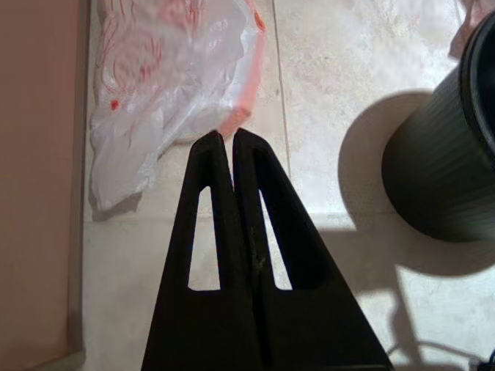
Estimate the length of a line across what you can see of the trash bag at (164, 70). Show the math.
Real span ≈ 23.8 cm
Endpoints: (95, 67), (259, 75)
Apparent span = √((259 - 95)² + (75 - 67)²) = 164 px
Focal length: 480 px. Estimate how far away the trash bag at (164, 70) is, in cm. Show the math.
Distance from the camera = focal length · real span / apparent span = 480 · 23.8 / 164 = 69.7 cm
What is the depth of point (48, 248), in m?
0.532
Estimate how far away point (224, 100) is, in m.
0.650
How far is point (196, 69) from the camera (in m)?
0.655
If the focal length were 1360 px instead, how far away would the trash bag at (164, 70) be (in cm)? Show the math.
Distance from the camera = focal length · real span / apparent span = 1360 · 23.8 / 164 = 197.4 cm
